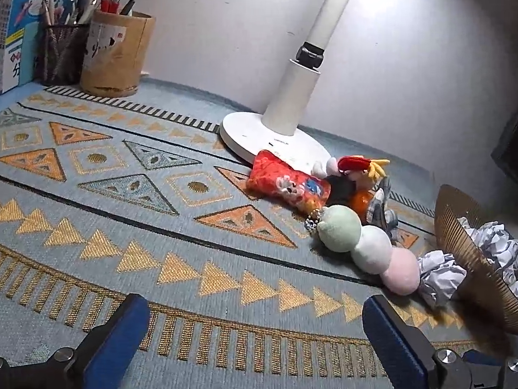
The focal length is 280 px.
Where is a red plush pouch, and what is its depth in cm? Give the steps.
Pixel: (273, 176)
Edge pixels: (253, 167), (326, 201)
Size in the image = √((326 − 253)² + (201 − 167)²) = 81 px
Physical size ≈ 8.2 cm
Distance = focal length × physical size ÷ size in the image = 280 × 8.2 ÷ 81 = 28.3 cm
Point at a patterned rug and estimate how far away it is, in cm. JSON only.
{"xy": [81, 201], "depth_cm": 18.1}
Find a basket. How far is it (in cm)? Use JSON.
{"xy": [484, 287], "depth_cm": 20.5}
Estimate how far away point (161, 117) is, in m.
0.33
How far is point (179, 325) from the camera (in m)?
0.14
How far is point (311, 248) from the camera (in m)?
0.24
